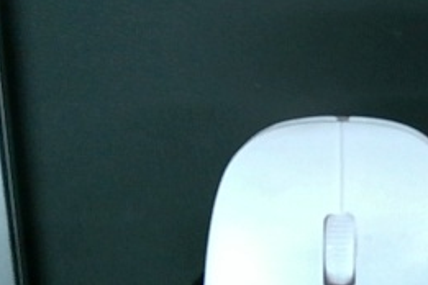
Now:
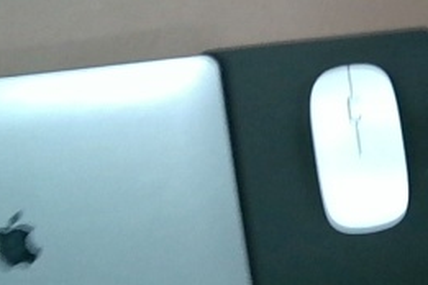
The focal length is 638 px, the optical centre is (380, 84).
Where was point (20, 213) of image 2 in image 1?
out of view
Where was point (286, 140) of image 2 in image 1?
[133, 142]
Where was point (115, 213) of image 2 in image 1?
out of view
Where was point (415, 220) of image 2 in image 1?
out of view
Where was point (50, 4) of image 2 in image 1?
out of view
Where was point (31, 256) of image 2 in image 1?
out of view
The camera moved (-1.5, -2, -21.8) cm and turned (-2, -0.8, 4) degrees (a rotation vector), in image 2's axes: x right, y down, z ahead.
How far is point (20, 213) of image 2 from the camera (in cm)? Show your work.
Match in image 1: out of view, so can't triangulate
Depth by eye ≈ 41.5 cm
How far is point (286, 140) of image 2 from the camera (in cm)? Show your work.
Match in image 1: (133, 142)
Lens distortion: small
Without the rotation = (133, 142) rotated by (2, 0.8, -4) degrees = (148, 136)
Disparity in x = 148 - 286 = -138 px
Pixels from centre = 148 - 380 = -232 px
Depth = (focal length × move right - pixels from centre × move ahead) / disparity = (638 × (-1.5) - (-232) × (-21.8)) / (-138) = (-957 - 5057.6) / (-138) = -6014.6 / (-138) = 43.6 cm
